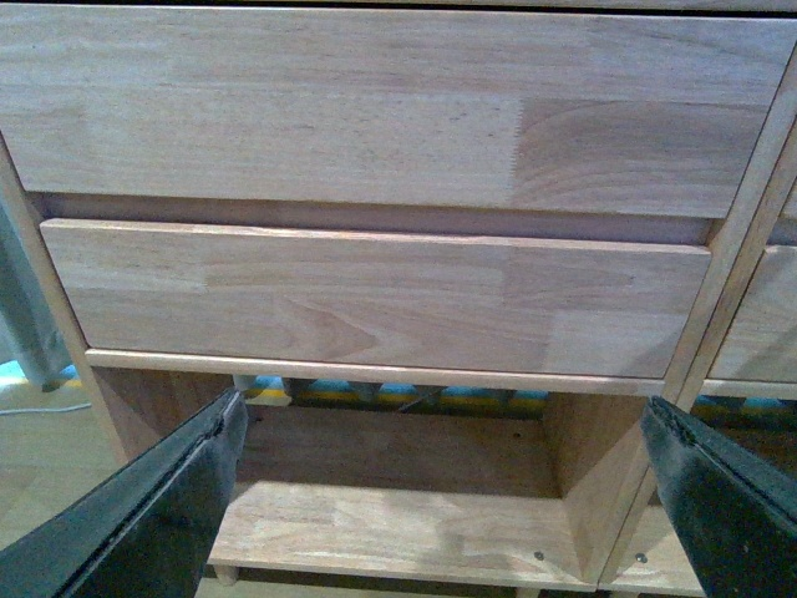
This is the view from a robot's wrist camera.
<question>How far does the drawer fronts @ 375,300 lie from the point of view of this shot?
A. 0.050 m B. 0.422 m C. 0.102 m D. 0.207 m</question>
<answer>B</answer>
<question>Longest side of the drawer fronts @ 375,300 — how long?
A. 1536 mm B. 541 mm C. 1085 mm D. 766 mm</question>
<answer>B</answer>
